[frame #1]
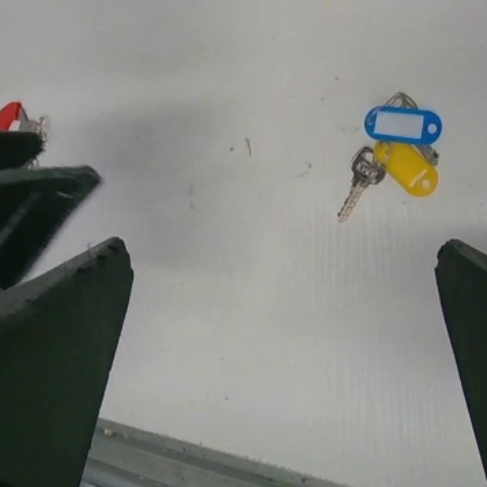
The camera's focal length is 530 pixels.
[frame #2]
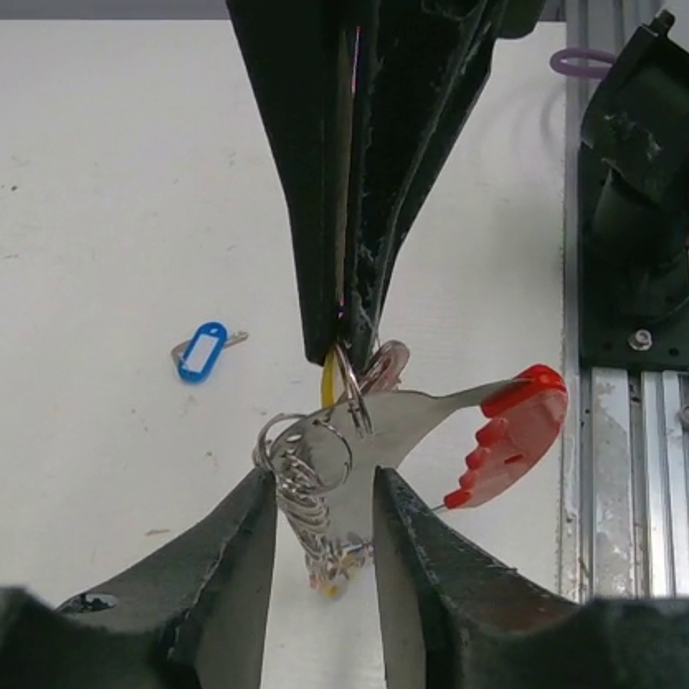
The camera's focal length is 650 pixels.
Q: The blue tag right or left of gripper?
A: left
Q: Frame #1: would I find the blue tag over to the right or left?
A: right
